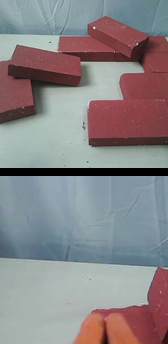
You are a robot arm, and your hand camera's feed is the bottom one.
Verify: the point at x=28, y=255 has smaller depth from the camera than the point at x=0, y=287. Write 1 for yes and 0 for no. 0
What's the length of the vector from the point at x=0, y=287 to the point at x=120, y=337? approx. 0.545 m
which of the point at x=63, y=195 and the point at x=70, y=335 does the camera see from farther away the point at x=63, y=195
I want to know how far the point at x=70, y=335 is from the point at x=30, y=182. approx. 0.369 m
What's the depth of the point at x=120, y=337 in this frame? approx. 0.095 m
Let me know whether the point at x=84, y=238 is farther from the camera than 0.31 m. Write 1 for yes and 0 for no. 1
